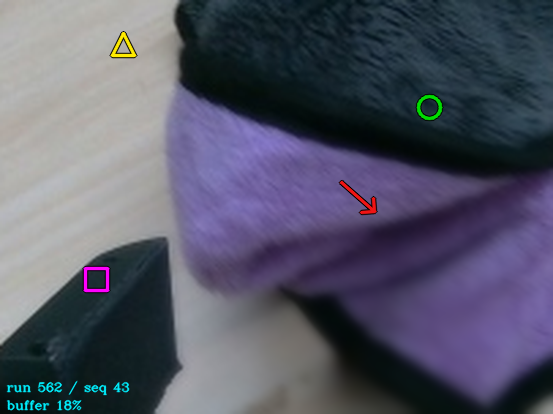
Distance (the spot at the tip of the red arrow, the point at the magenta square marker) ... 62 millimeters
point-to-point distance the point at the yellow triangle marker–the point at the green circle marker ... 169 millimeters
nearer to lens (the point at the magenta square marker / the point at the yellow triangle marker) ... the point at the magenta square marker
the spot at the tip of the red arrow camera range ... 126 millimeters
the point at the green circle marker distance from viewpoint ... 124 millimeters
